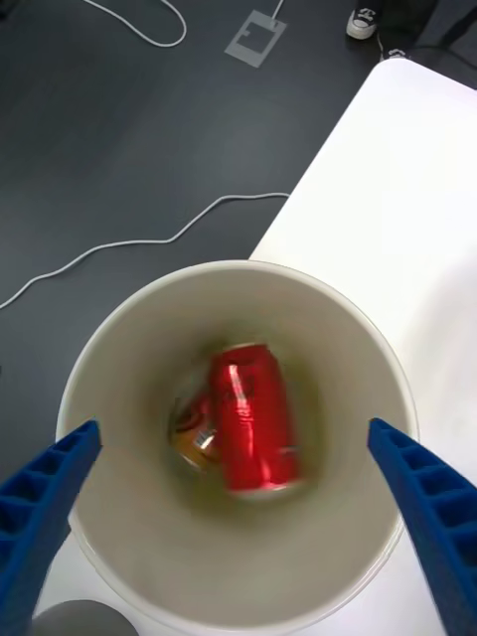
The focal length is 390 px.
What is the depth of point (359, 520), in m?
0.244
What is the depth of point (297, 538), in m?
0.278
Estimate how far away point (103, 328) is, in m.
0.241
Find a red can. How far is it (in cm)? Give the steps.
Position in the image: (255, 442)
Edges: (217, 429), (288, 415)
Apparent size = √((288 - 217)² + (429 - 415)²) = 72 px
True size ≈ 6.6 cm
Depth = focal length · true size / apparent size = 390 · 6.6 / 72 = 35.8 cm
